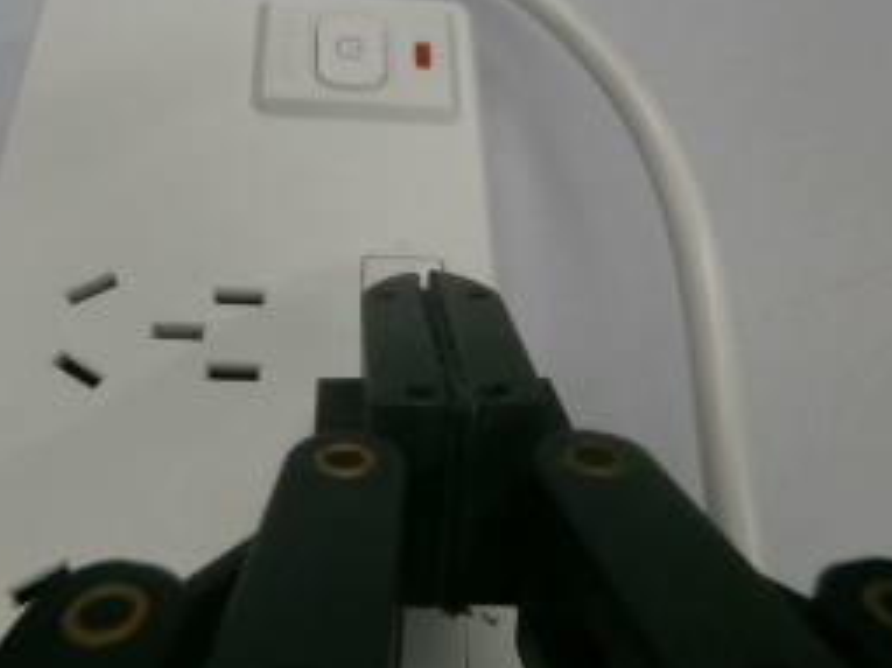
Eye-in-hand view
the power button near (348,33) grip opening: 1.3 centimeters
